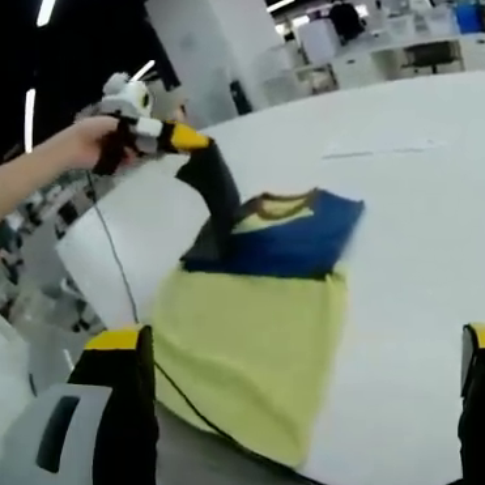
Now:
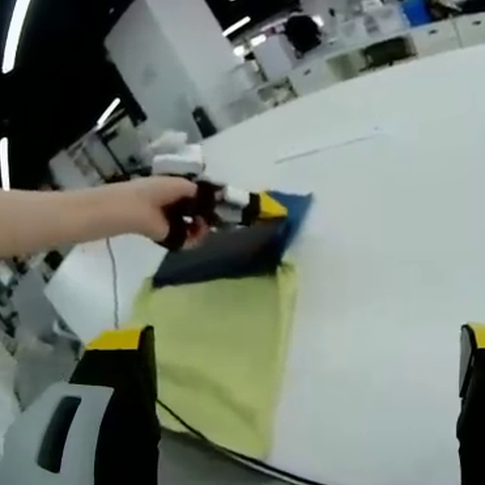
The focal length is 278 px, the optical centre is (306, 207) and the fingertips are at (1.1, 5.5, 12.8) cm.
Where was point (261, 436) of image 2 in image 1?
[299, 444]
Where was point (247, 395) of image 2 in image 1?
[287, 402]
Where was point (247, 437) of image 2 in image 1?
[284, 444]
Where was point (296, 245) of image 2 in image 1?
[346, 254]
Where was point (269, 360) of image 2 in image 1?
[313, 369]
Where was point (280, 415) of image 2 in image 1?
[320, 425]
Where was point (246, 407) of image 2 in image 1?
[285, 413]
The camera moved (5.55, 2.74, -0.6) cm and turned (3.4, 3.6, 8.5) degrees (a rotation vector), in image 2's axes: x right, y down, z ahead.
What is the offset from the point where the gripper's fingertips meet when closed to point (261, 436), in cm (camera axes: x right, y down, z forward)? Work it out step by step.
Same point in image 1: (299, 444)
Lens distortion: too large to triangulate
Depth ≈ 18.1 cm
Right of the camera ≈ -4.0 cm
Down from the camera ≈ 20.3 cm
From the fingertips = (right, down, depth) - fingertips = (-4.0, 20.3, 18.1) - (1.1, 5.5, 12.8) = (-5.1, 14.8, 5.3) cm
Would closing now pinch that exact spot? no
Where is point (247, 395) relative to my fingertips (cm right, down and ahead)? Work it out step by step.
Same point in image 1: (287, 402)
Lens distortion: too large to triangulate
Depth ≈ 22.4 cm
Right of the camera ≈ -5.8 cm
Down from the camera ≈ 18.6 cm
From the fingertips = (right, down, depth) - fingertips = (-5.8, 18.6, 22.4) - (1.1, 5.5, 12.8) = (-6.9, 13.1, 9.6) cm
Would closing now pinch that exact spot? no
